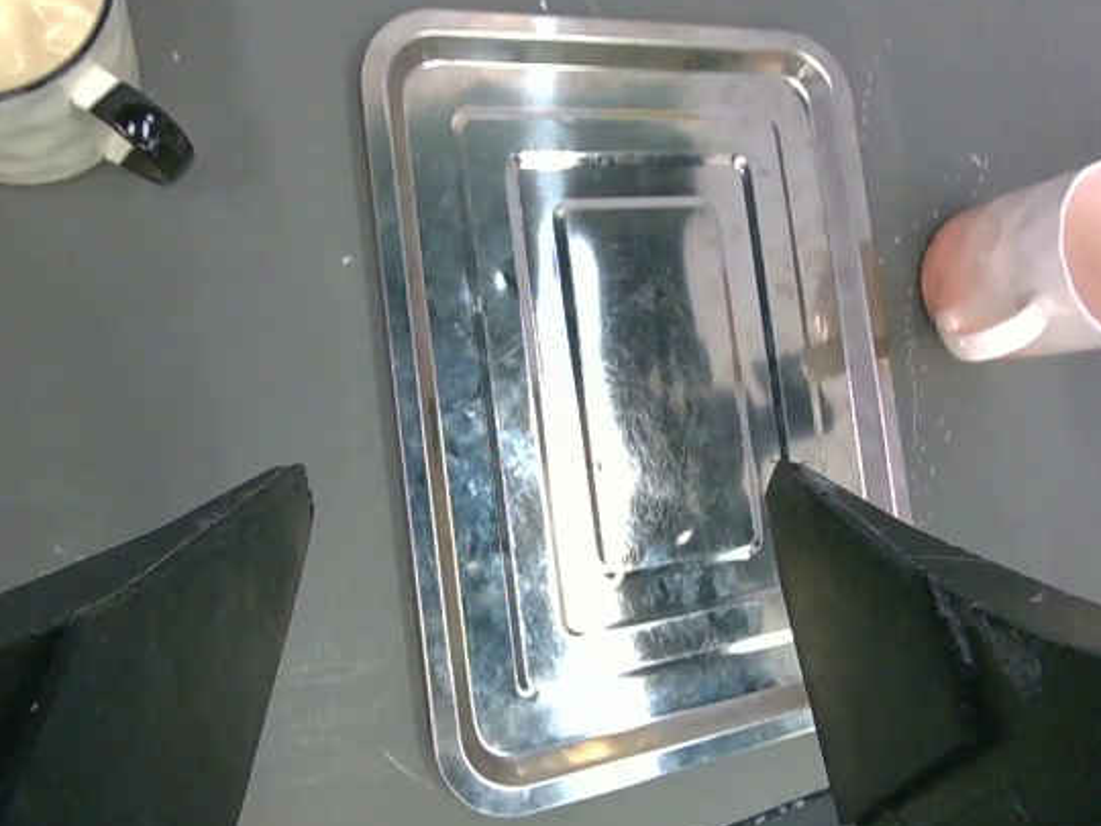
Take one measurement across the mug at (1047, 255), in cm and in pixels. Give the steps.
Actual size ≈ 8.1 cm
Opposite edges: (1039, 184), (1058, 352)
Size in the image = √((1058 - 1039)² + (352 - 184)²) = 169 px
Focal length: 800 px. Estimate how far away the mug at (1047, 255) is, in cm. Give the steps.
Depth = focal length · actual size / size in the image = 800 · 8.1 / 169 = 38.3 cm
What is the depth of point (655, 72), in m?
0.396
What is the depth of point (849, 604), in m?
0.110
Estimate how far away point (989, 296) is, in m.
0.391
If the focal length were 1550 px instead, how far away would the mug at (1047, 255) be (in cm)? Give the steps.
Depth = focal length · actual size / size in the image = 1550 · 8.1 / 169 = 74.3 cm
